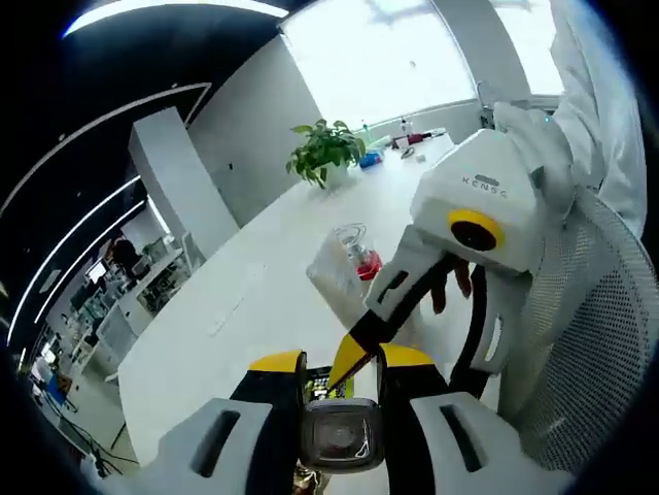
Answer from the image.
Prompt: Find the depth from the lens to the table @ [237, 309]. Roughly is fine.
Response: 51 centimeters

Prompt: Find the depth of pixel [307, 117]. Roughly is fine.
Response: 223 centimeters

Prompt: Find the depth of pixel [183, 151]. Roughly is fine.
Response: 220 centimeters

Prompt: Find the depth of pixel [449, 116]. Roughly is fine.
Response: 167 centimeters

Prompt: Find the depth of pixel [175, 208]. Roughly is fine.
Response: 217 centimeters

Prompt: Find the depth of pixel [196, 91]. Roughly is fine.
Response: 215 centimeters

